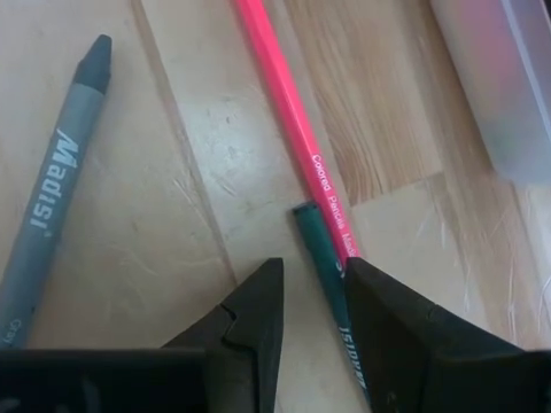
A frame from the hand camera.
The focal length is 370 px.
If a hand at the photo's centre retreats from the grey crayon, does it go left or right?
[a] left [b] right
b
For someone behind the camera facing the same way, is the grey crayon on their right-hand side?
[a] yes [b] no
b
